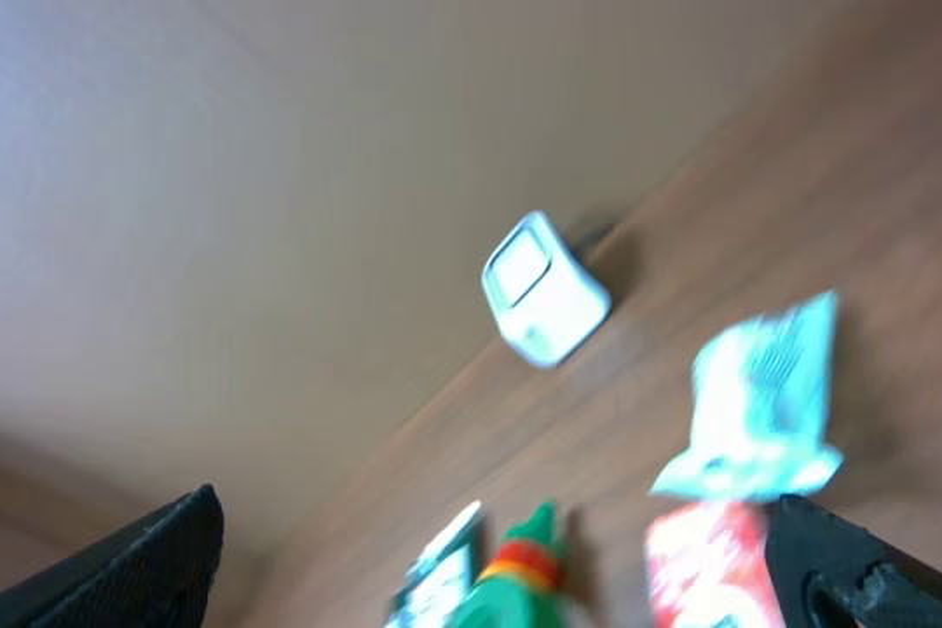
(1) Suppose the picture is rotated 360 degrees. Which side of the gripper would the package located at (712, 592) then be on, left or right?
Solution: right
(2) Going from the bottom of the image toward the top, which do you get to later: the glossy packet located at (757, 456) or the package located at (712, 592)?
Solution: the glossy packet
